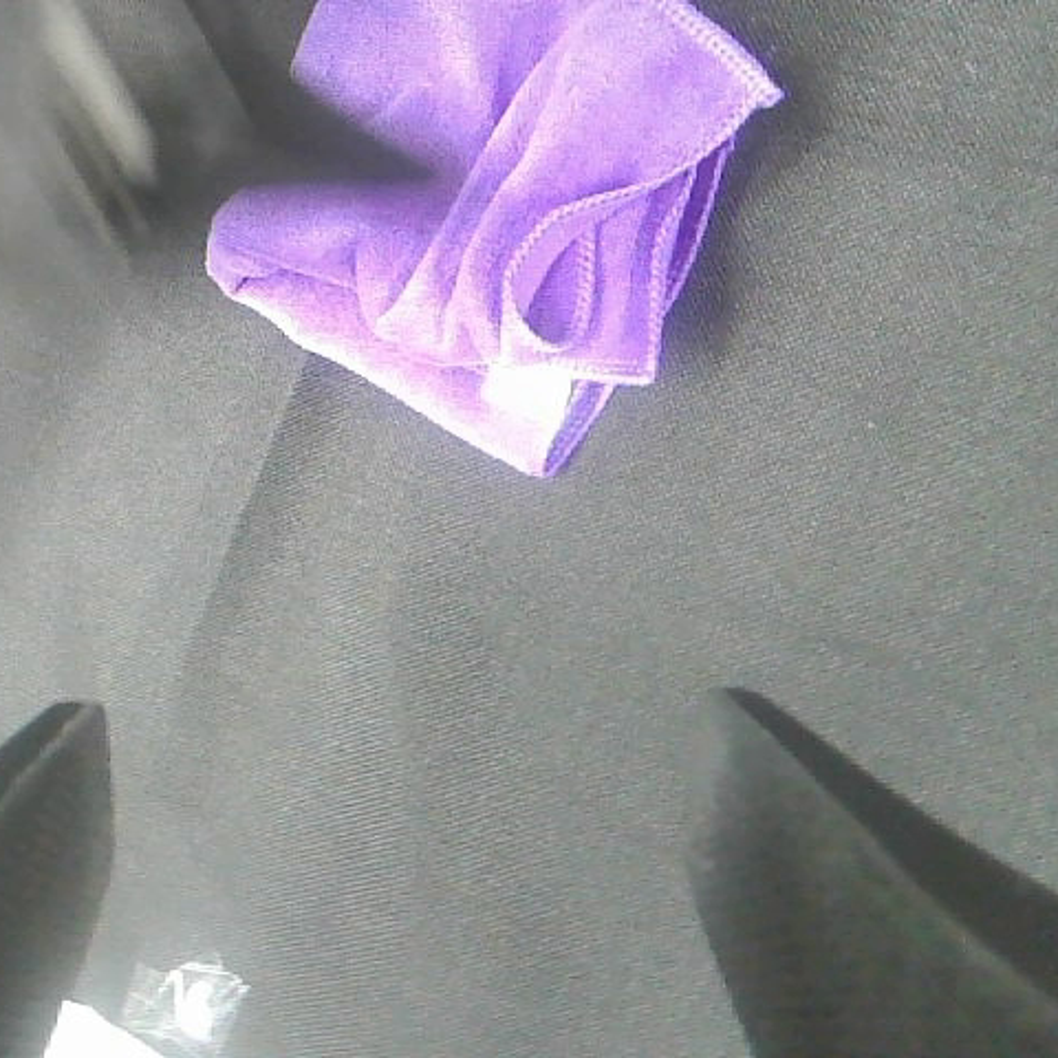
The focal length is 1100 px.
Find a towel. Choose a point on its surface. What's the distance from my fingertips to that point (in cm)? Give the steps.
Where the fingertips would meet: pixel (394, 777), depth: about 12.0 cm
Towel: pixel (503, 221), depth: about 30.3 cm
Ahead = object depth - fingertip depth = 30.3 - 12.0 = 18.3 cm
Right of the fingertips: about 3.0 cm
Down from the fingertips: about -10.5 cm
Straight-line distance = sqrt(ahead^2 + right^2 + down^2) = sqrt(18.3^2 + 3.0^2 + (-10.5)^2) = 21.3 cm
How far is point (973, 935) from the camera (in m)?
0.073
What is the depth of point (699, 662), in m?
0.326
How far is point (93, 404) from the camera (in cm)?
39.8
